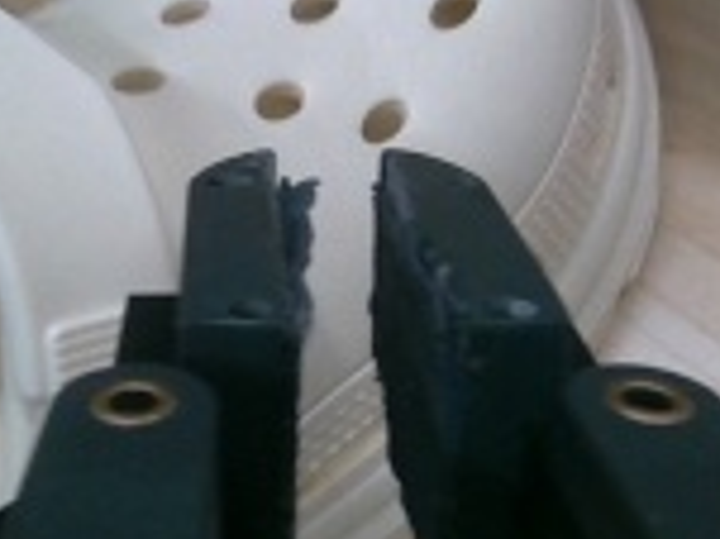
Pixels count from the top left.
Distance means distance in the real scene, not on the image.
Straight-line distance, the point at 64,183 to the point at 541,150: 78 mm.
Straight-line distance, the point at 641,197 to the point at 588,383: 124 mm.
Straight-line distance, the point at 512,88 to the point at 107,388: 104 mm.
